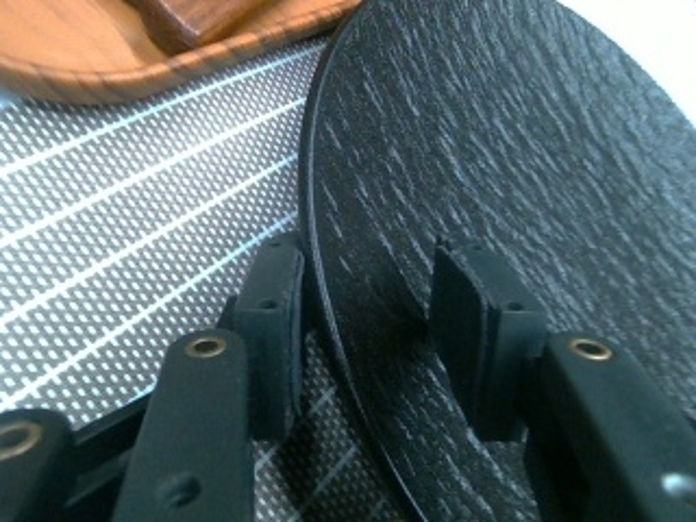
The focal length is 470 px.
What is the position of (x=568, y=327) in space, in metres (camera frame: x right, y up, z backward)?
(0.061, -0.018, -0.133)

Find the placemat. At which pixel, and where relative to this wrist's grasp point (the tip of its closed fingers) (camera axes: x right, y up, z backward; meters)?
[35, 251], offset (-0.064, 0.008, 0.025)

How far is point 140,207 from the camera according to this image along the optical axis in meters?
0.100

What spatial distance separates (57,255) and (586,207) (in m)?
0.161

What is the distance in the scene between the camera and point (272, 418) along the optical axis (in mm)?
71

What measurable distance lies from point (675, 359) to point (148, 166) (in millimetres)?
174

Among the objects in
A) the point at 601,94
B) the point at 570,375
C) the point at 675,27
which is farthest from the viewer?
the point at 675,27

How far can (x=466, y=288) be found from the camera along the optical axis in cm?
8.0

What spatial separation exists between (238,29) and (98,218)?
0.061 metres

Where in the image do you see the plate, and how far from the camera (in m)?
(547, 164), 0.164 m

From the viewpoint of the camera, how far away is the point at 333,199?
100 mm

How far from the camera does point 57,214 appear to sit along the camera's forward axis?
9.1 centimetres

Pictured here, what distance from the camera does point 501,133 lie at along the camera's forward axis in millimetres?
155

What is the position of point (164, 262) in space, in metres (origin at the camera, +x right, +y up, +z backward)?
(-0.039, 0.000, -0.099)

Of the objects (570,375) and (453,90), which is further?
(453,90)

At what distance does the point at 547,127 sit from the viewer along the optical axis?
0.170 metres

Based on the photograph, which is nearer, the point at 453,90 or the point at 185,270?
the point at 185,270

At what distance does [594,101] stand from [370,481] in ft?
0.539

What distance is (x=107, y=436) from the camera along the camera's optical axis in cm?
6.1
